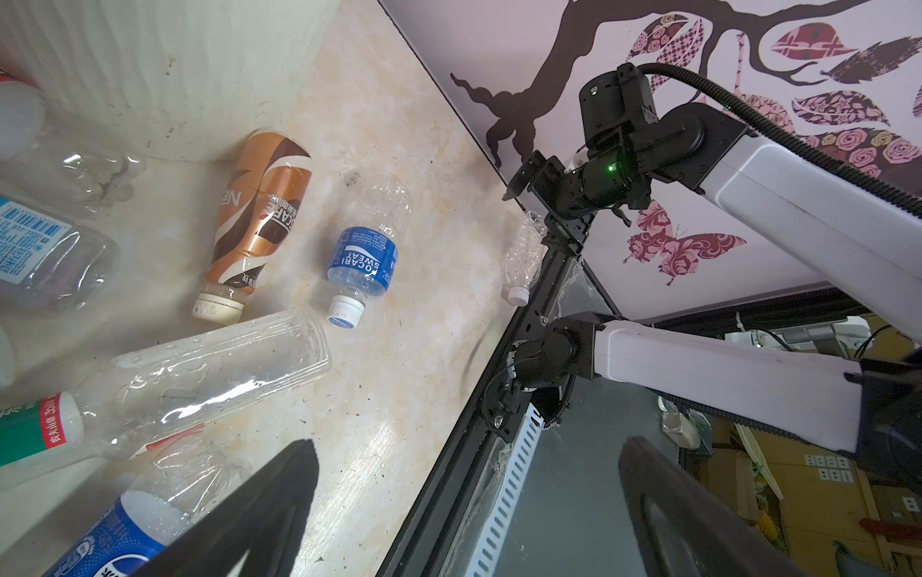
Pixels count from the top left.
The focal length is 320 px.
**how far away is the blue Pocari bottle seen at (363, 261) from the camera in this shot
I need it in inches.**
About 12.5 in.

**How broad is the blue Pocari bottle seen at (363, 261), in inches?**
About 2.4 in.

